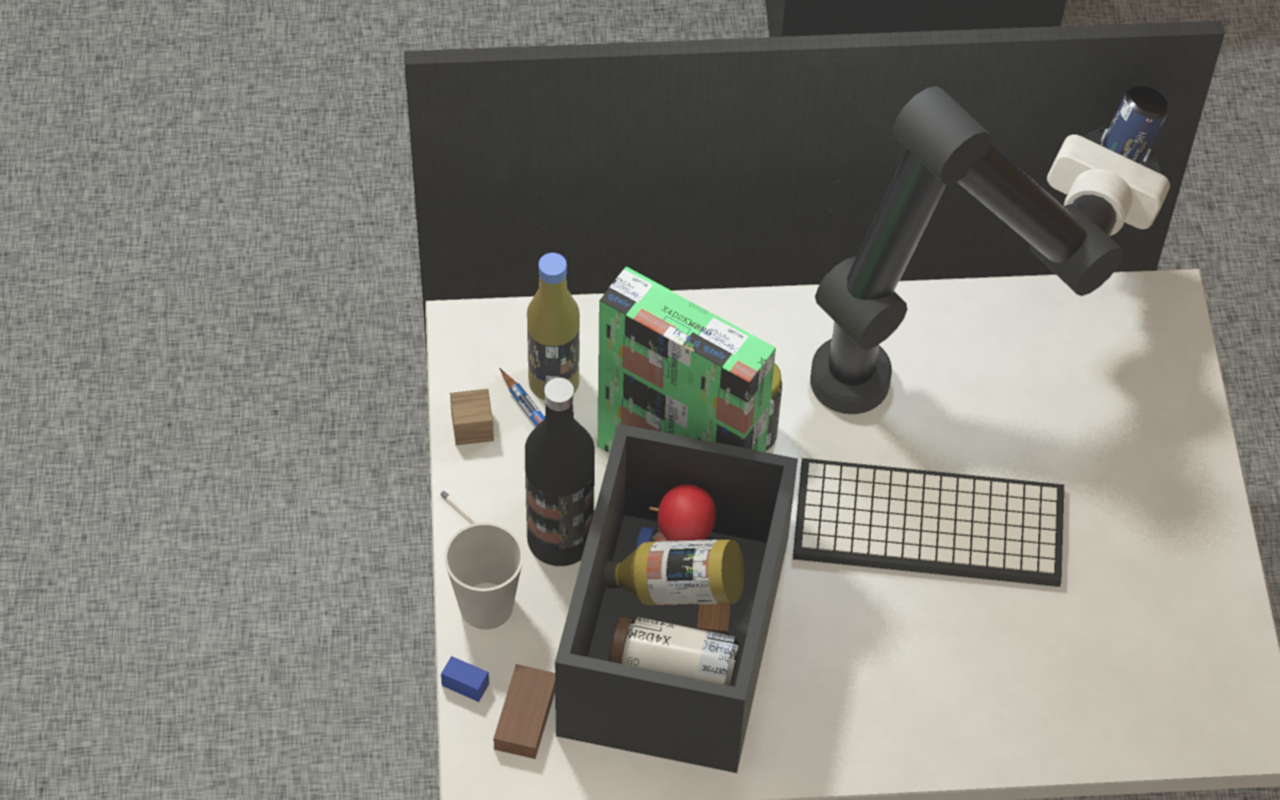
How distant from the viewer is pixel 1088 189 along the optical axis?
3269 mm

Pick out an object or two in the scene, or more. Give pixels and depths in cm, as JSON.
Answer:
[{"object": "box", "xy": [678, 368], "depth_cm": 306.6}, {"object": "can", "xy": [1136, 123], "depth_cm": 333.3}]

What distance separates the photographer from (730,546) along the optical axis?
308.3 centimetres

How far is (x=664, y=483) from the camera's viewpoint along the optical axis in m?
3.174

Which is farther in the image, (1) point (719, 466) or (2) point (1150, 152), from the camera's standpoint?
(2) point (1150, 152)

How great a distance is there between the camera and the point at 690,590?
3074 mm

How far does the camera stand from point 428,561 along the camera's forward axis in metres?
4.028

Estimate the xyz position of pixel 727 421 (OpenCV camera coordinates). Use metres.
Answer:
(0.094, 0.023, 3.089)

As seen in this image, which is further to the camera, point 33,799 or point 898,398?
point 33,799

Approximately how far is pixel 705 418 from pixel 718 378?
0.292 feet

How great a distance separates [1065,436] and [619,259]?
642 mm

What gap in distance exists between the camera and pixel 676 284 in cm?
368.2

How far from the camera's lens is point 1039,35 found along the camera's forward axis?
3.327 m

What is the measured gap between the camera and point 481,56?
329.4 cm

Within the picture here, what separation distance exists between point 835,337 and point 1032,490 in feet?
0.930

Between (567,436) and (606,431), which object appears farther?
(606,431)

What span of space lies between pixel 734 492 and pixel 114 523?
1.233 m

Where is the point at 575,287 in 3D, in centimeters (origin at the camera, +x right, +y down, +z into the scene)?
(-8.3, -14.4, 367.3)
